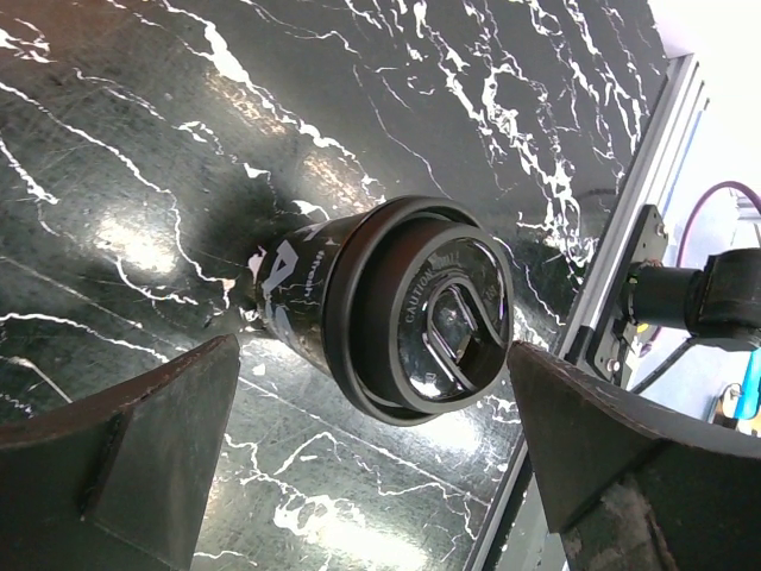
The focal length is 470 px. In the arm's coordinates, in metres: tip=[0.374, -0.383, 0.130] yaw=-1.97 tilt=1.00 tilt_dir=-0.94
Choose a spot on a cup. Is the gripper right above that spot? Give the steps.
Cup: pixel (392, 296)
Spot straight below the gripper: (368, 347)
Gap right in the picture ~ 0.005 m
Gap up in the picture ~ 0.017 m
Picture right, in the arm's axes = (cos(yaw), sin(yaw)) = (cos(-1.97), sin(-1.97)) = (-0.389, -0.921)
Picture up, in the arm's axes = (-sin(yaw), cos(yaw)) = (0.921, -0.389)
Move = gap right * picture right + gap up * picture up = 0.005 * (-0.389, -0.921) + 0.017 * (0.921, -0.389) = (0.014, -0.011) m
Goal = tip + move = (0.374, -0.383) + (0.014, -0.011) = (0.388, -0.394) m
Length of the move = sqrt(0.014**2 + (-0.011)**2) = 0.018 m
Lined up (within 0.02 m)? 0.018 < 0.02, so yes
